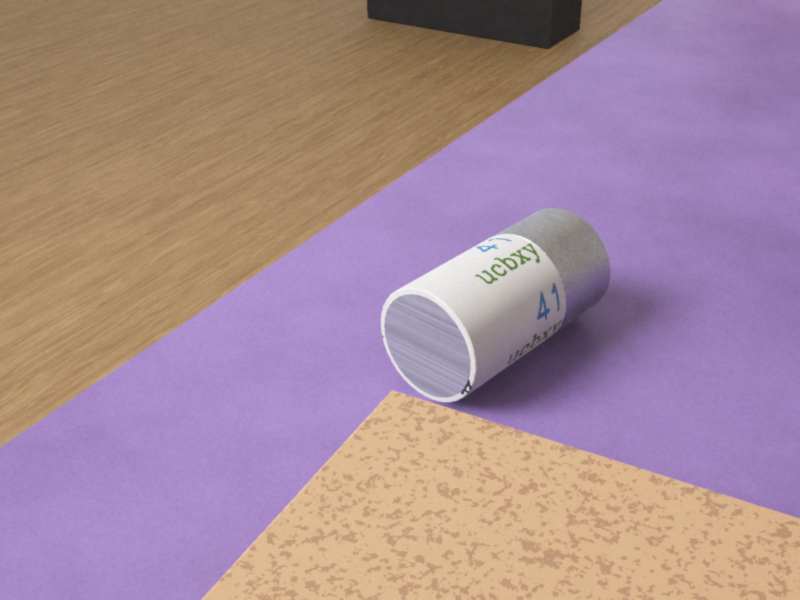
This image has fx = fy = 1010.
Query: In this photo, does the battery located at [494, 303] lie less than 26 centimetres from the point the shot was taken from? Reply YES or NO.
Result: YES
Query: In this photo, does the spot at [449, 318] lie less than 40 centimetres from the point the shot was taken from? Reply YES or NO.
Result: YES
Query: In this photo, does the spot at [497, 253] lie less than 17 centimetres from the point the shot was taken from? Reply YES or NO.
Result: NO
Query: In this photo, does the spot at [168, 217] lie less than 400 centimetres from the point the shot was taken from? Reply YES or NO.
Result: YES
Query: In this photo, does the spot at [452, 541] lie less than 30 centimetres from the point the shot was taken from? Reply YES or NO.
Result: YES
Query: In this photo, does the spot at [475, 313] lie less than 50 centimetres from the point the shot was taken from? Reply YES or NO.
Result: YES
